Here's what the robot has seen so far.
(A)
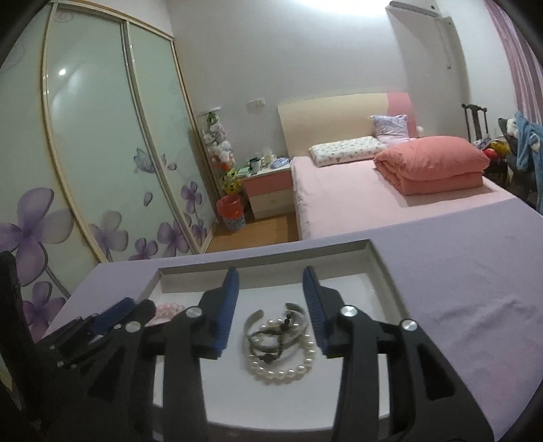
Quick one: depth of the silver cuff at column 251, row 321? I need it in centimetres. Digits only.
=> 21
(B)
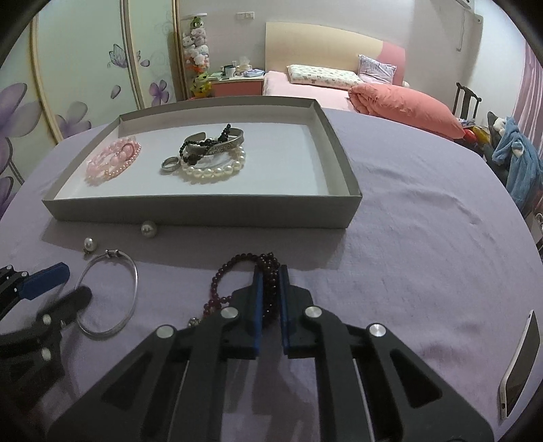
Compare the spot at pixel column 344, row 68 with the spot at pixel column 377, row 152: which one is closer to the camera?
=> spot at pixel column 377, row 152
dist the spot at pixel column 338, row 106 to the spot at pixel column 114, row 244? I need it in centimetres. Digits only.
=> 131
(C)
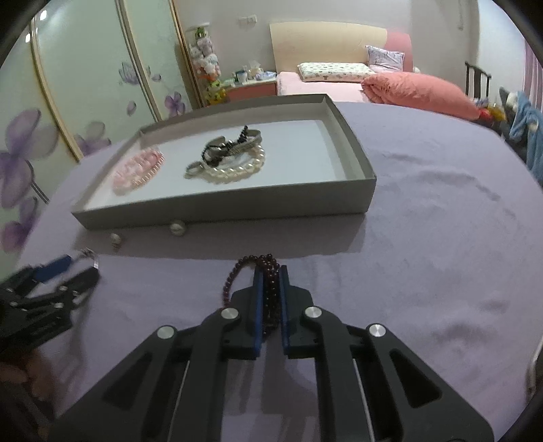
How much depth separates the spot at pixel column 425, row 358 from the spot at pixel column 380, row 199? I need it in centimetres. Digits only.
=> 8
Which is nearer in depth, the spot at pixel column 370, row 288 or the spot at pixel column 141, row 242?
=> spot at pixel column 370, row 288
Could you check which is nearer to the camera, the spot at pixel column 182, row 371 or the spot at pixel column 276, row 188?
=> spot at pixel column 182, row 371
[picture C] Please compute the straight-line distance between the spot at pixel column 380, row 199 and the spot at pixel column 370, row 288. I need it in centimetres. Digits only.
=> 8
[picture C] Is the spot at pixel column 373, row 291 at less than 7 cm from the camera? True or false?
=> false
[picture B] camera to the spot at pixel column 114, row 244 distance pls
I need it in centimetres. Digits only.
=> 14
